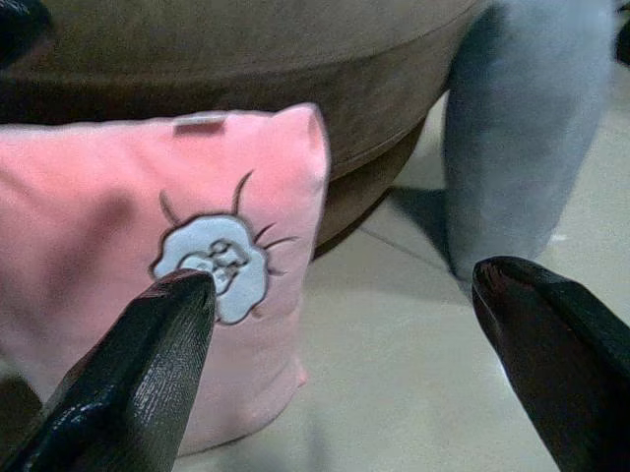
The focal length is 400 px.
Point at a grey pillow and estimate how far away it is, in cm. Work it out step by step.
Pixel: (528, 128)
Edges: (444, 135), (587, 151)
Apparent span = √((587 - 444)² + (151 - 135)²) = 144 px
True span ≈ 16.1 cm
Depth = focal length · true span / apparent span = 400 · 16.1 / 144 = 44.7 cm
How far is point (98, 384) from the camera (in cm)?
6.0
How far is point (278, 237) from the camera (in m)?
0.247
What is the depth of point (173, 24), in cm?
25.7
